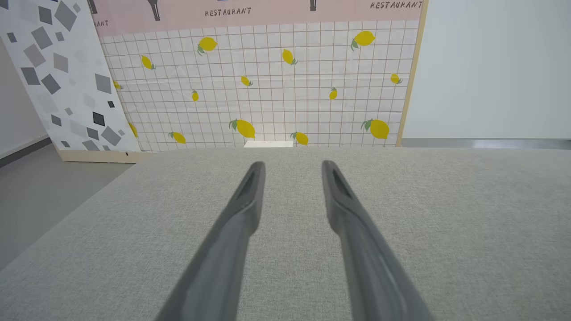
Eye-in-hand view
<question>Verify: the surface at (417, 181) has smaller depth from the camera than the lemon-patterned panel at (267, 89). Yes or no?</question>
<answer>yes</answer>
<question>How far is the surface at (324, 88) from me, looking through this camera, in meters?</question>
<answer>Maybe 0.885 meters.</answer>
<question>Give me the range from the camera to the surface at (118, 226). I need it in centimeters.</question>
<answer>28.6 centimeters, roughly.</answer>
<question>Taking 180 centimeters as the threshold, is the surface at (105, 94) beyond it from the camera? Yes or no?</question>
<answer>no</answer>
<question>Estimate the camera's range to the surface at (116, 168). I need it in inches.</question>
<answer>Its depth is about 47.2 inches.</answer>
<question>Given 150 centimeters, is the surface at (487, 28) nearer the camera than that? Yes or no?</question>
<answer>yes</answer>
